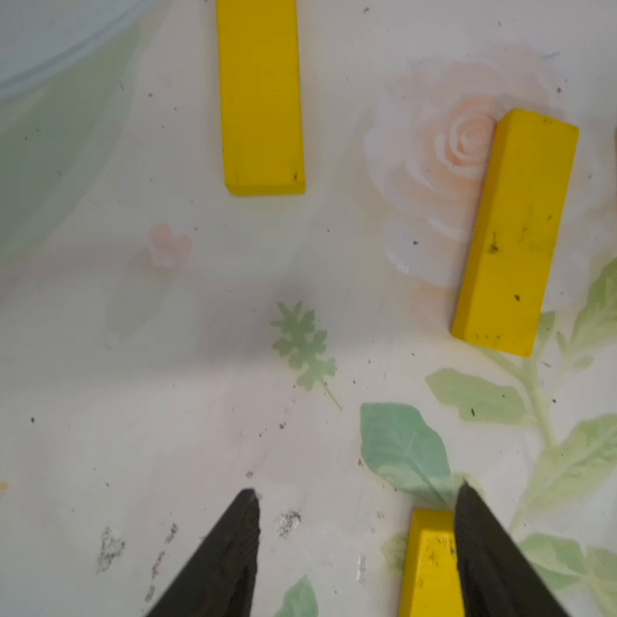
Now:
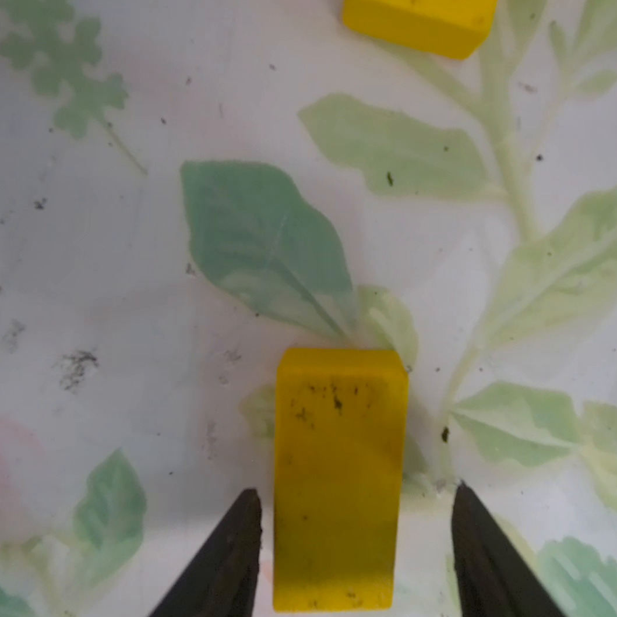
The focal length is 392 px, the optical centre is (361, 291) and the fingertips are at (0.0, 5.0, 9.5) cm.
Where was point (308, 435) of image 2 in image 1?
[433, 568]
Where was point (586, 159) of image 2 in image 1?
[580, 402]
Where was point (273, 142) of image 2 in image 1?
[411, 393]
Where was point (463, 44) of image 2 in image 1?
[515, 351]
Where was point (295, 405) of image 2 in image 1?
[428, 549]
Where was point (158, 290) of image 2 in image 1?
[341, 475]
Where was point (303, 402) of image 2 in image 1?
[432, 548]
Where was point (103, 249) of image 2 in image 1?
[313, 451]
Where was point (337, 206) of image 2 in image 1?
[443, 427]
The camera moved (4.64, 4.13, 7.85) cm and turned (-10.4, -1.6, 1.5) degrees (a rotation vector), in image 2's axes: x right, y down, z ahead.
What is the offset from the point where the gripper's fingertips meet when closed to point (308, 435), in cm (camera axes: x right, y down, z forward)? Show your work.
Match in image 1: (433, 568)
Lens distortion: small
With the camera's turn undone = (433, 568) rotated by (10.4, 1.6, -1.5) degrees = (442, 472)
Shift in x = 442 − 308 = 134 px
Pixels from centre = 442 − 361 = 81 px
Depth = (focal length × move right − pixels from centre × move ahead) ÷ shift = (392 × 4.64 − 81 × 7.85) ÷ 134 = (1818.88 − 635.85) ÷ 134 = 1183.03 ÷ 134 = 8.8 cm
Right of the camera ≈ -1.2 cm
Down from the camera ≈ 3.0 cm
From the fingertips = (right, down, depth) − fingertips = (-1.2, 3.0, 8.8) − (0.0, 5.0, 9.5) = (-1.2, -2.0, -0.7) cm
Would the fingertips close on that exact spot? no
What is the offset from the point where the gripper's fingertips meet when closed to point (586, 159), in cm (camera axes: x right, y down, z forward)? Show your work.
Match in image 1: (580, 402)
Lens distortion: small, but non-square pixels can throw off triangulation
Depth ≈ 9.3 cm
Right of the camera ≈ 5.4 cm
Down from the camera ≈ -2.9 cm
From the fingertips = (right, down, depth) − fingertips = (5.4, -2.9, 9.3) − (0.0, 5.0, 9.5) = (5.4, -7.9, -0.2) cm
Would the fingertips close on that exact spot? no
